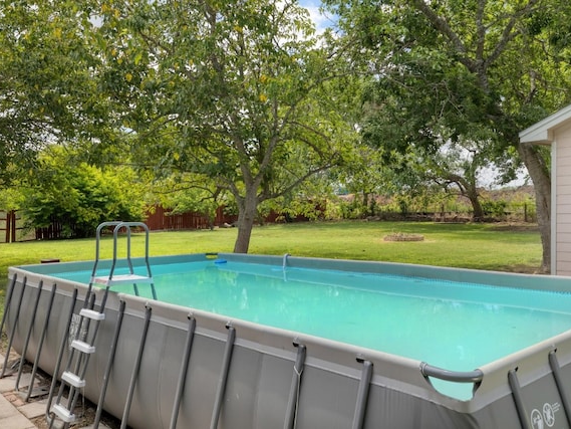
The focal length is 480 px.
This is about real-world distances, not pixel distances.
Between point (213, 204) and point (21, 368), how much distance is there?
31.4ft

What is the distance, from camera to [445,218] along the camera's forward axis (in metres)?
23.5

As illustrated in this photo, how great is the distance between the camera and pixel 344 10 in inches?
352

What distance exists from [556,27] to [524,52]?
6.38 feet

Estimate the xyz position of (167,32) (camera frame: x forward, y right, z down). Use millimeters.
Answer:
(8298, -2038, -3127)

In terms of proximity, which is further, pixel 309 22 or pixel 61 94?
pixel 309 22

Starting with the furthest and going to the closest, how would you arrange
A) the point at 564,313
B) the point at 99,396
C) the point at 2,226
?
1. the point at 2,226
2. the point at 564,313
3. the point at 99,396

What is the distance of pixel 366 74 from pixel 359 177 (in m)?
2.35

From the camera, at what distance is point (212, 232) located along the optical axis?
21.0 m

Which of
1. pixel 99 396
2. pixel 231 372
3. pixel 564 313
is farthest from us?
pixel 564 313

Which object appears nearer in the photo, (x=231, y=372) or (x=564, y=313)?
(x=231, y=372)

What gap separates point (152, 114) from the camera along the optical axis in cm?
861

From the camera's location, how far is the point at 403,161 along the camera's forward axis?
9.65m

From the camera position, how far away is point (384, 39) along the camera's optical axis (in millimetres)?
8722

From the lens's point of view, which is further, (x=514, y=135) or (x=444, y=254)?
(x=444, y=254)

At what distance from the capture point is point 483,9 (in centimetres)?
848

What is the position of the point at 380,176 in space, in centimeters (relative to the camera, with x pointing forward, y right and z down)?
(1048, 209, -83)

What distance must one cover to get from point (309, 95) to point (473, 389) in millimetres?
8020

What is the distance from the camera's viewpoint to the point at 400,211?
24.9 meters

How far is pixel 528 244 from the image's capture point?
559 inches

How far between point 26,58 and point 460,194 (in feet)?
64.0

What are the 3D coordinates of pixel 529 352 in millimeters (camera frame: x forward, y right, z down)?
(2047, 1045, 589)

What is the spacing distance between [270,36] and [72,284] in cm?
624
